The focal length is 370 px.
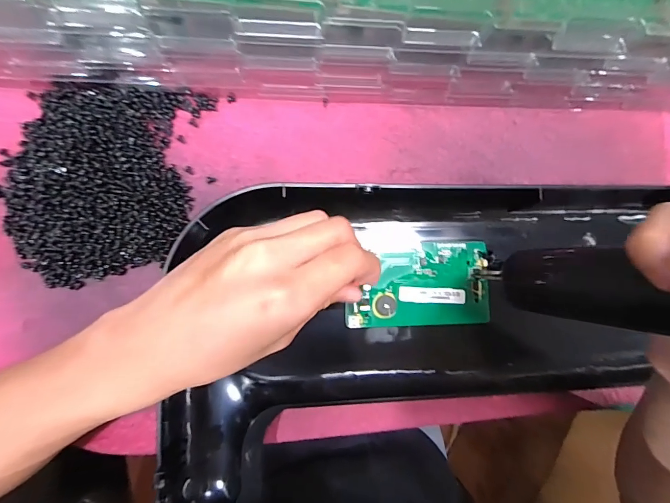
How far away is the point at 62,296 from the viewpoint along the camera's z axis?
24.7cm

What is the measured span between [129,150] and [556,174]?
323 millimetres

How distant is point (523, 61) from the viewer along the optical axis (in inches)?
10.23

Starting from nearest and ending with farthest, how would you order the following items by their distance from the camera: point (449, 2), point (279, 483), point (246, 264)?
point (246, 264), point (449, 2), point (279, 483)

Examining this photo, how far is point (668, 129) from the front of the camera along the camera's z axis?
317 mm

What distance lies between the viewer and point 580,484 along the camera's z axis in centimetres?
46.7

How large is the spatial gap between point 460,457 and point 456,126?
2.335 feet

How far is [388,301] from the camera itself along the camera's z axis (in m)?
0.27

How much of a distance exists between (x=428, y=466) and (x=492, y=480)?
1.061 ft

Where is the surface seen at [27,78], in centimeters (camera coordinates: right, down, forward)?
(-20.8, -11.6, 25.1)

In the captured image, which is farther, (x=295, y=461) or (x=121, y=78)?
(x=295, y=461)

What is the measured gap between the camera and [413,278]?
272 mm

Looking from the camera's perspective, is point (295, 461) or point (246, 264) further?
point (295, 461)

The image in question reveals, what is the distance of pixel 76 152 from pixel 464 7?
0.27 metres

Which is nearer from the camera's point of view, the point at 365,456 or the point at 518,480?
the point at 365,456

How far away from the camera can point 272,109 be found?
0.908ft

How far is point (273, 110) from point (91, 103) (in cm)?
12.1

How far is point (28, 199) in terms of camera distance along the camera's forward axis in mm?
241

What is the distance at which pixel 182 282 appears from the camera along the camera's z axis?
18.2 centimetres

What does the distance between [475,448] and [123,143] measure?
804 millimetres

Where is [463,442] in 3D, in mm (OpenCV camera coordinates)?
(268, 399, 773)

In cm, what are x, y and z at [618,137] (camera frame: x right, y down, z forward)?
(23.8, -9.6, 31.1)

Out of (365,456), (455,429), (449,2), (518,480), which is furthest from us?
(455,429)
